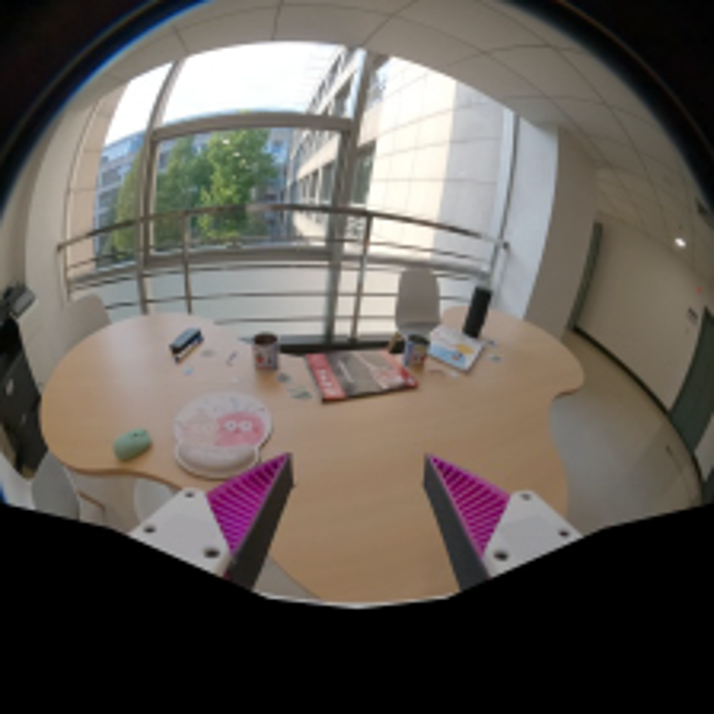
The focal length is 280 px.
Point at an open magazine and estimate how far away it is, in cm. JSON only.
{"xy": [361, 374], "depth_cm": 77.4}
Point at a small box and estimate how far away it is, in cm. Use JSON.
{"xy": [454, 352], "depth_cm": 96.0}
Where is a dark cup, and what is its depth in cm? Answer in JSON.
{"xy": [266, 355], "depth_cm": 70.4}
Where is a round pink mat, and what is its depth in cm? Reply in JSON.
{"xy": [224, 431], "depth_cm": 52.4}
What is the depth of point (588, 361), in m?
3.24
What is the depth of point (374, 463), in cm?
52.5
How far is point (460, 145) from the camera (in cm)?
190.2
